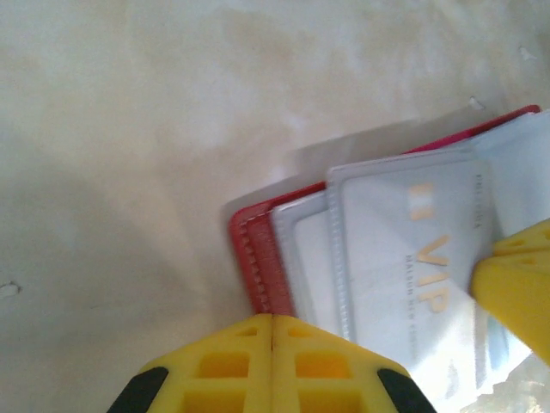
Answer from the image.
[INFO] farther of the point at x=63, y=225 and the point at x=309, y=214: the point at x=309, y=214
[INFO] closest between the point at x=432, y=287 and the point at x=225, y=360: the point at x=225, y=360
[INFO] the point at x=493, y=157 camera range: 13 centimetres
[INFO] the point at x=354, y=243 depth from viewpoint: 10 centimetres
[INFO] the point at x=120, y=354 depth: 8 centimetres
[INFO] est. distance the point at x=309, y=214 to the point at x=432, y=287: 5 centimetres
